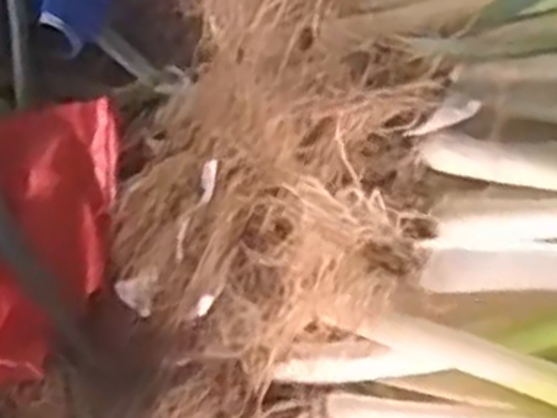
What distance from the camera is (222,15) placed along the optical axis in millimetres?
723

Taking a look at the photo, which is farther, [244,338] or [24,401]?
[24,401]

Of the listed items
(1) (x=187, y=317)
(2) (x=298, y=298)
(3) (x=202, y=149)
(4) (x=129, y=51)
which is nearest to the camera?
(2) (x=298, y=298)

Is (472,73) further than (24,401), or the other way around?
(24,401)

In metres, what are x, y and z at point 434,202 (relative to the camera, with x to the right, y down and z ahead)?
(0.104, -0.004, 0.676)

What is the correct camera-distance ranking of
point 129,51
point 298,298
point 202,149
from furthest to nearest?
point 129,51
point 202,149
point 298,298

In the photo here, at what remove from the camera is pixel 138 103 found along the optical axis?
3.040ft

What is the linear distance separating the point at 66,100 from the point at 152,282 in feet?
0.798

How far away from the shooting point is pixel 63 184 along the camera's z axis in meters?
0.873

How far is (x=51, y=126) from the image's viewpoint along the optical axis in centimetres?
89.3

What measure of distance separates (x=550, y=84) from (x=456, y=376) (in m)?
0.200

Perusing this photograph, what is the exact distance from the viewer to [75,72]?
936 millimetres

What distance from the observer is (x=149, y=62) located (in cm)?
98.9

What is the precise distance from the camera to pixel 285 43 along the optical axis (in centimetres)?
69.4

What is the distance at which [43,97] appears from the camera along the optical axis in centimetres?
92.8

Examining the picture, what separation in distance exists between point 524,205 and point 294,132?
6.30 inches

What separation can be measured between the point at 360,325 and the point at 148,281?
0.627 ft

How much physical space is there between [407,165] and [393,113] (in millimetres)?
47

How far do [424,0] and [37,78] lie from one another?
396 millimetres

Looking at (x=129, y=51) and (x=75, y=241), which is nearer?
(x=75, y=241)

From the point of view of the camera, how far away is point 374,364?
0.652m

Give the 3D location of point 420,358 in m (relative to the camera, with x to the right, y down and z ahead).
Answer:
(0.093, 0.098, 0.657)

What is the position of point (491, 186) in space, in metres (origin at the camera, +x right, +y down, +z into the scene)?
(0.140, -0.015, 0.668)
